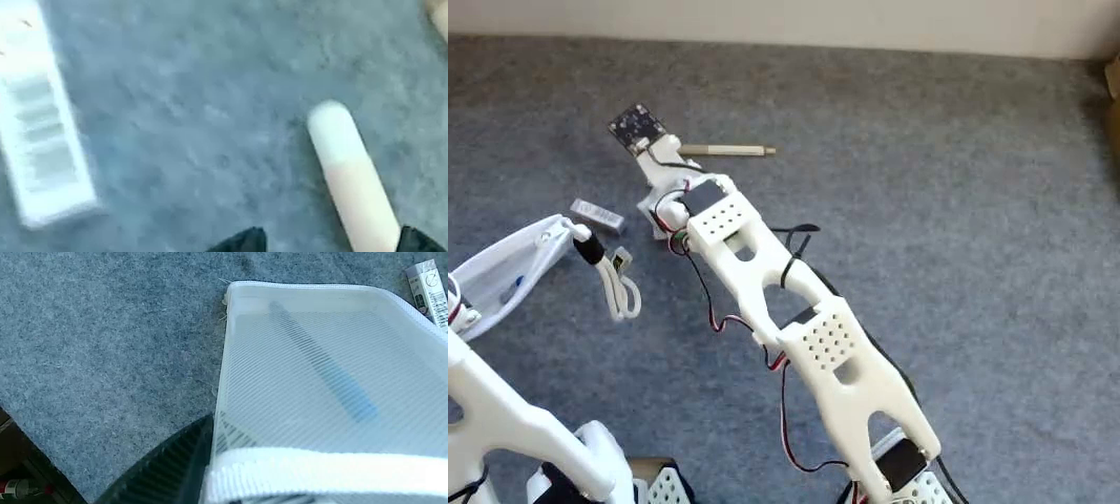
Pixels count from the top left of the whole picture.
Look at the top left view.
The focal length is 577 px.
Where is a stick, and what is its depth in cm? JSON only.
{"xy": [360, 191], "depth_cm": 12.8}
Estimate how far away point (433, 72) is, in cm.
14.4
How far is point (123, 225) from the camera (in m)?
0.129
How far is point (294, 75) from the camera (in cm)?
14.2
